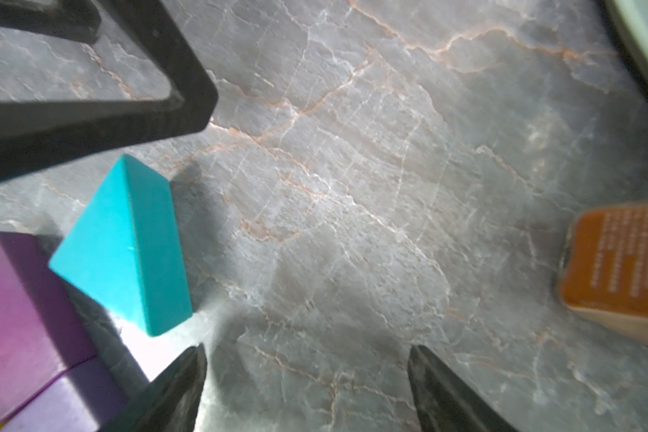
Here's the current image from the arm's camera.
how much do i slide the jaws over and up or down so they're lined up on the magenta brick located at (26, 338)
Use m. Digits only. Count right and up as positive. -0.105, 0.010
